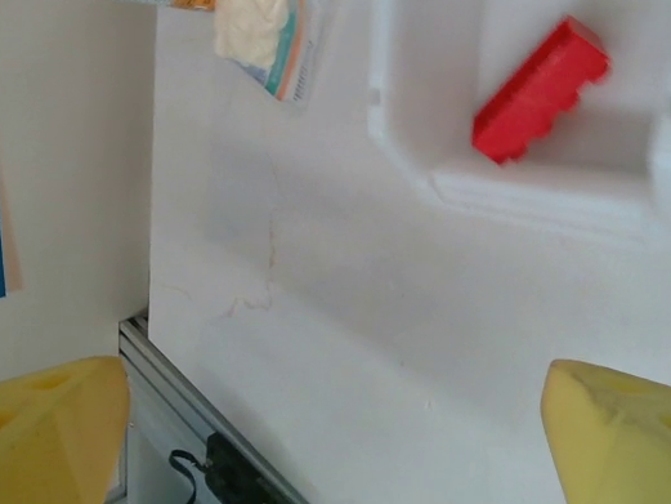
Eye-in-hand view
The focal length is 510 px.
Which side of the frame should the arm head for if it wants to touch the red brick at pixel x=541, y=89: right or left? -> right
Would the camera flash's light be stronger by the time it reached the small packet at pixel x=264, y=16 than at the red brick at pixel x=541, y=89? -> no
A rope from the camera is just long enough to reach the red brick at pixel x=541, y=89. Would it reach the small packet at pixel x=264, y=16 too? -> no
Suppose the frame were flipped horizontally; would the red brick at pixel x=541, y=89 then be rightward of the small packet at pixel x=264, y=16? -> no
